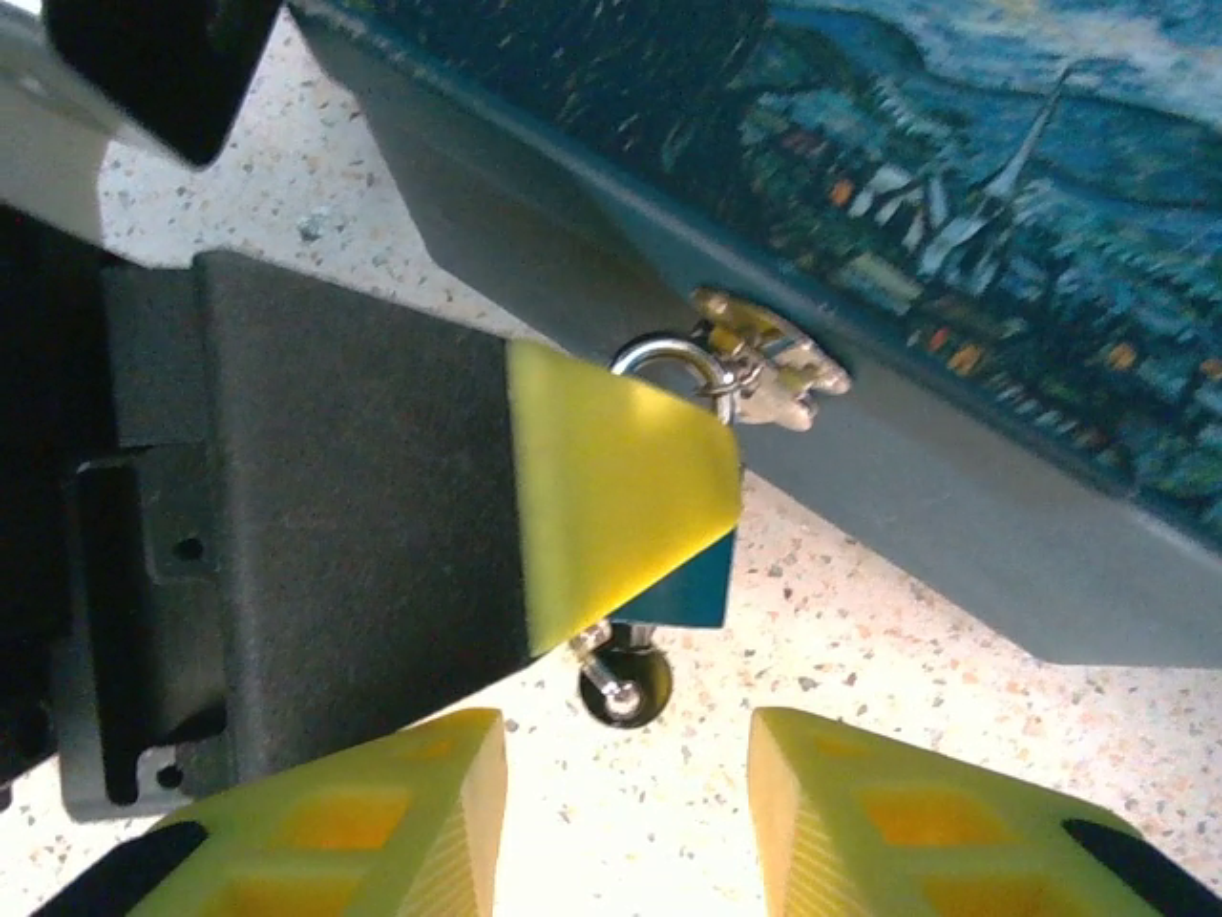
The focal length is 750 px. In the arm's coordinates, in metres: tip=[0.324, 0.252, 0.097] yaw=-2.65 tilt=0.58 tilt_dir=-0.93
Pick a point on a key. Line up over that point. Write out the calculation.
Key: pixel (629, 688)
Going straight down, the gripper lands at: (635, 715)
Offset right in the picture ≈ -0.001 m
Offset up in the picture ≈ 0.004 m
Picture right, in the arm's axes = (cos(yaw), sin(yaw)) = (cos(-2.65), sin(-2.65)) = (-0.882, -0.472)
Picture up, in the arm's axes = (-sin(yaw), cos(yaw)) = (0.472, -0.882)
Move = offset right * picture right + offset up * picture up = -0.001 * (-0.882, -0.472) + 0.004 * (0.472, -0.882) = (0.003, -0.003) m
Target = tip + move = (0.324, 0.252) + (0.003, -0.003) = (0.327, 0.249) m
Distance to move = sqrt(0.003^2 + (-0.003)^2) = 0.004 m
Already lined up (within 0.02 m)? 0.004 < 0.02, so yes
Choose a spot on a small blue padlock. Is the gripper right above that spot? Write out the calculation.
Small blue padlock: pixel (694, 579)
Going straight down, the gripper lands at: (635, 715)
Offset right in the picture ≈ 0.010 m
Offset up in the picture ≈ 0.020 m
Picture right, in the arm's axes = (cos(yaw), sin(yaw)) = (cos(-2.65), sin(-2.65)) = (-0.882, -0.472)
Picture up, in the arm's axes = (-sin(yaw), cos(yaw)) = (0.472, -0.882)
Move = offset right * picture right + offset up * picture up = 0.010 * (-0.882, -0.472) + 0.020 * (0.472, -0.882) = (0.001, -0.022) m
Target = tip + move = (0.324, 0.252) + (0.001, -0.022) = (0.325, 0.230) m
Distance to move = sqrt(0.001^2 + (-0.022)^2) = 0.022 m
Lined up (within 0.02 m)? 0.022 >= 0.02, so no
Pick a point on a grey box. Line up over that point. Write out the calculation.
Grey box: pixel (917, 172)
Going straight down, the gripper lands at: (635, 715)
Offset right in the picture ≈ 0.037 m
Offset up in the picture ≈ 0.070 m
Picture right, in the arm's axes = (cos(yaw), sin(yaw)) = (cos(-2.65), sin(-2.65)) = (-0.882, -0.472)
Picture up, in the arm's axes = (-sin(yaw), cos(yaw)) = (0.472, -0.882)
Move = offset right * picture right + offset up * picture up = 0.037 * (-0.882, -0.472) + 0.070 * (0.472, -0.882) = (0.000, -0.079) m
Target = tip + move = (0.324, 0.252) + (0.000, -0.079) = (0.324, 0.173) m
Distance to move = sqrt(0.000^2 + (-0.079)^2) = 0.079 m
Already lined up (within 0.02 m)? 0.079 >= 0.02, so no
